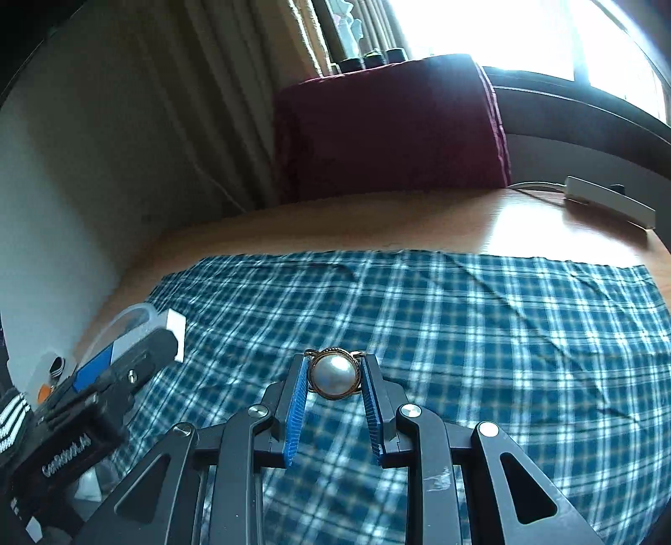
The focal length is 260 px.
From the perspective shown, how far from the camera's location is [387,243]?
0.296 m

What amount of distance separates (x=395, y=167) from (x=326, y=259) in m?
0.248

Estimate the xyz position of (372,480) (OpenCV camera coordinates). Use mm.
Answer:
(21, 113, 127)

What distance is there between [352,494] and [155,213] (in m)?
0.823

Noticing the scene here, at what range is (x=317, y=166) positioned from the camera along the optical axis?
0.491 m

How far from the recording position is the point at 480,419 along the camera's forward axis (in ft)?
0.437

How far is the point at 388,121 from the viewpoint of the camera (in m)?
0.364

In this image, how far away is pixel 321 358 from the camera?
11.1 centimetres

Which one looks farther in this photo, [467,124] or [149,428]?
[467,124]

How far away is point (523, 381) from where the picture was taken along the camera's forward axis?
137 millimetres

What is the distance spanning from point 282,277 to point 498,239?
0.258 m

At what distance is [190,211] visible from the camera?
2.331ft

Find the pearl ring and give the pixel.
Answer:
(334, 374)

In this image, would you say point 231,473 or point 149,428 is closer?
point 231,473

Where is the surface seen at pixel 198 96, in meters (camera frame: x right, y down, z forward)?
(-0.385, -0.552, 0.478)

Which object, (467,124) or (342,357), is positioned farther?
(467,124)

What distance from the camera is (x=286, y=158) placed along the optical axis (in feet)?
1.647

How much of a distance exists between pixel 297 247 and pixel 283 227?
87 millimetres
